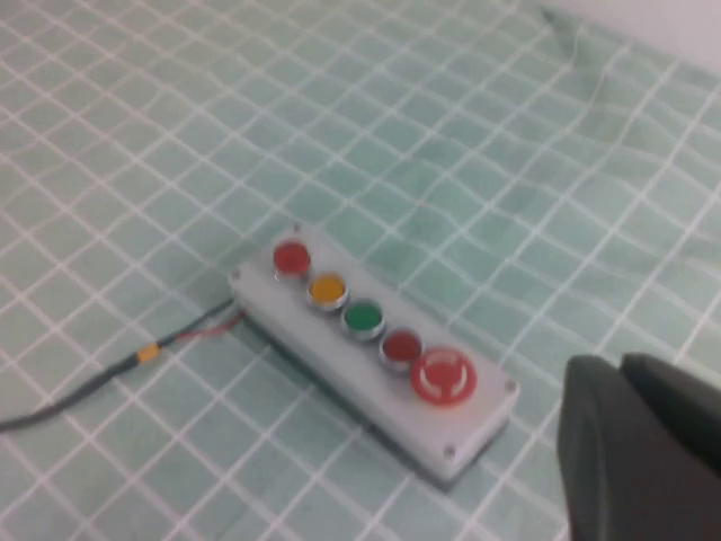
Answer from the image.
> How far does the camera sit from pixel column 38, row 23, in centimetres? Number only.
71.9
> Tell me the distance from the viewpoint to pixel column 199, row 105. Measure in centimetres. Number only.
62.9
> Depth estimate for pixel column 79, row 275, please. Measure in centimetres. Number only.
52.1
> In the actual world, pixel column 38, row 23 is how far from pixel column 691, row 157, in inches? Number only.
25.5
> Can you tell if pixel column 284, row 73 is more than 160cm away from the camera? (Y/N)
N
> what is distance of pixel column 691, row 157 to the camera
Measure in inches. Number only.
22.0
